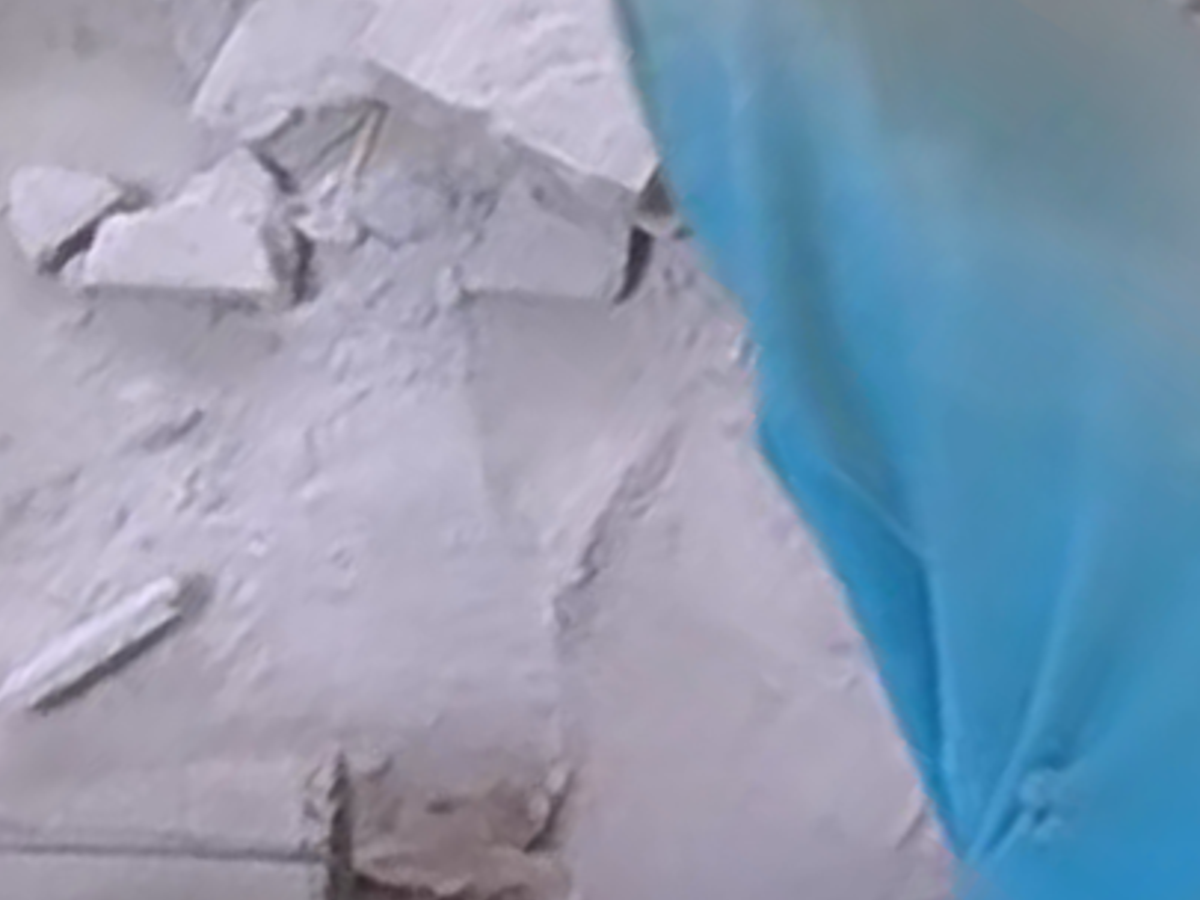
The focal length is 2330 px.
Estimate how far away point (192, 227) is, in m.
0.740
